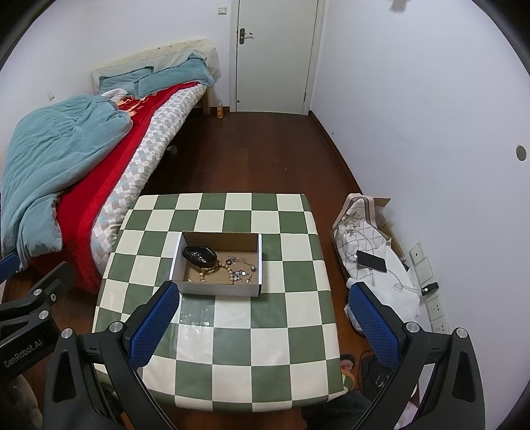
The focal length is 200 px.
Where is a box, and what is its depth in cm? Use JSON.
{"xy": [241, 245], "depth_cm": 47.7}
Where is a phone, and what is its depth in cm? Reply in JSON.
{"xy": [367, 260], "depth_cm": 77.2}
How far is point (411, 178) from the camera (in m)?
0.758
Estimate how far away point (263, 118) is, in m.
2.053
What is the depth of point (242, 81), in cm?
184.8
